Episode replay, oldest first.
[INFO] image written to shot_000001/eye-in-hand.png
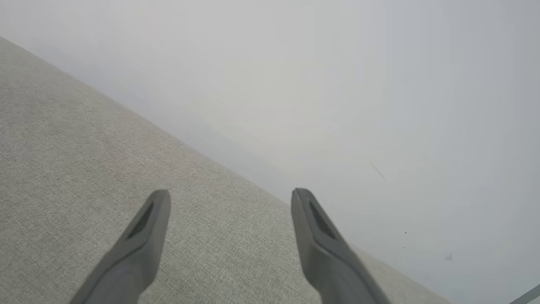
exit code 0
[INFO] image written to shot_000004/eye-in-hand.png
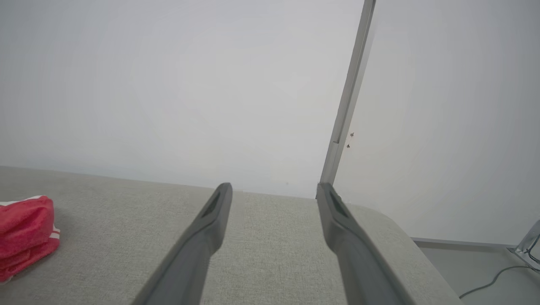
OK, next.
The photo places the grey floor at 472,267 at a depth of 72.5 cm.
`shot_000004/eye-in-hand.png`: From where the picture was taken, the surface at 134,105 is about 53.7 cm away.
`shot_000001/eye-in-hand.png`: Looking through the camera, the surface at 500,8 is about 30.5 cm away.
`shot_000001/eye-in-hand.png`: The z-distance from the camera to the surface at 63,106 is 30.1 cm.
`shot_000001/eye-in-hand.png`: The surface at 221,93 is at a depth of 45.4 cm.
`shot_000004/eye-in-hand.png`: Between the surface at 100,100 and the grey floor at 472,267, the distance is 134.1 cm.
